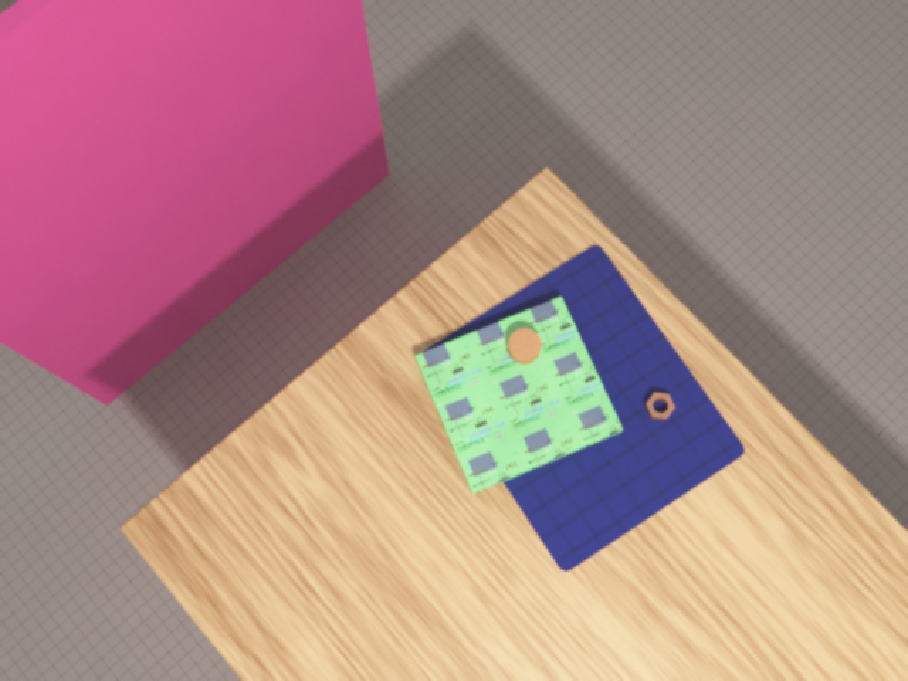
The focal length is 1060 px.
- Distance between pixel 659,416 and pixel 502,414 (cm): 16
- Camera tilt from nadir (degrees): 15
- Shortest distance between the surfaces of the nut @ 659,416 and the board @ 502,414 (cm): 3
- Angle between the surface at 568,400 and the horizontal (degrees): 0
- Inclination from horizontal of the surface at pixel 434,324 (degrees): 0
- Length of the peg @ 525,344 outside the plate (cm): 2
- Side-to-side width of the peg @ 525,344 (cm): 3
